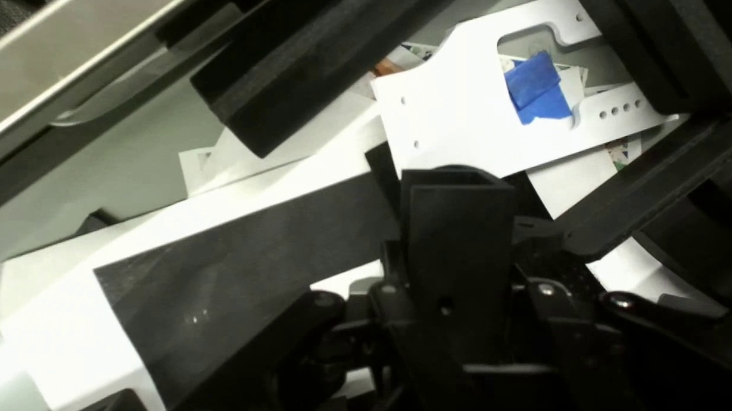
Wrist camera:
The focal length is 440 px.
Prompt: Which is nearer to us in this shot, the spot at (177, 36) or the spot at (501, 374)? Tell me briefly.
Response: The spot at (501, 374) is closer.

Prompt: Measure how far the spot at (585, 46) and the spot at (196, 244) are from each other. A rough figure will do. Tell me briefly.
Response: Close to 20 cm.

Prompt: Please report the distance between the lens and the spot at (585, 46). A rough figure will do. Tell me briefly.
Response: Approximately 20 cm.

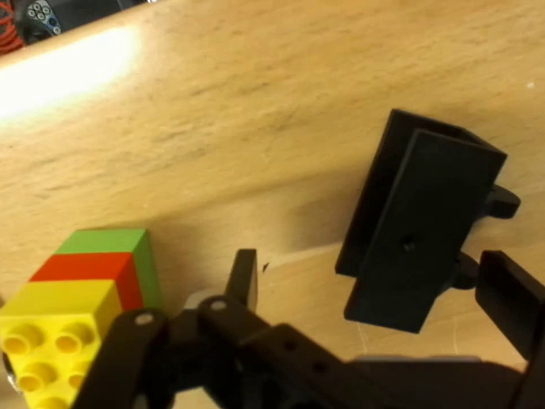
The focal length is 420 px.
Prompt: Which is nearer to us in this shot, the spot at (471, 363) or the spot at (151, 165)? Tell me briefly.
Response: The spot at (471, 363) is closer.

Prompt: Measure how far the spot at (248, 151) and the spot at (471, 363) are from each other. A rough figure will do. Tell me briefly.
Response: Close to 11 cm.

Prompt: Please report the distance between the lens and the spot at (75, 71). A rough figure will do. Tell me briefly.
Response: Approximately 15 cm.

